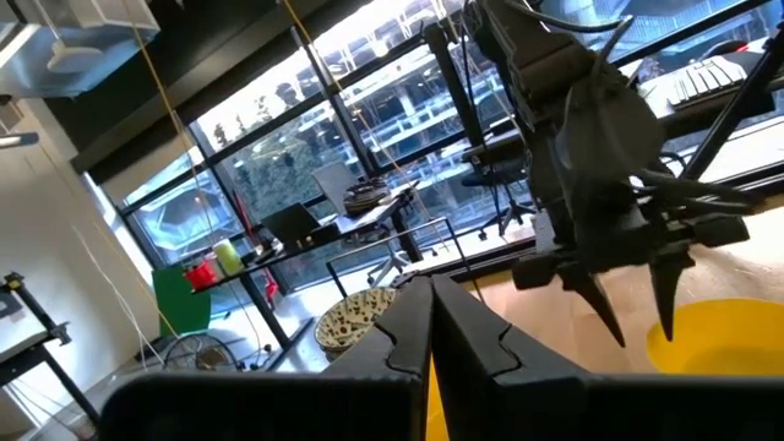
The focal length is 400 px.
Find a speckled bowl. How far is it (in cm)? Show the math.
Pixel: (344, 324)
Edge pixels: (319, 344), (387, 288)
Apparent size = √((387 - 319)² + (344 - 288)²) = 88 px
True size ≈ 11.7 cm
Depth = focal length · true size / apparent size = 400 · 11.7 / 88 = 53.2 cm
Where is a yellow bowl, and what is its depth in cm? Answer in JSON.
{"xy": [728, 338], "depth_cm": 35.9}
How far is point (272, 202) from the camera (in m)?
3.665
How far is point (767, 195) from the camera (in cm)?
56.7
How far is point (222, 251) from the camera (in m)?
2.512
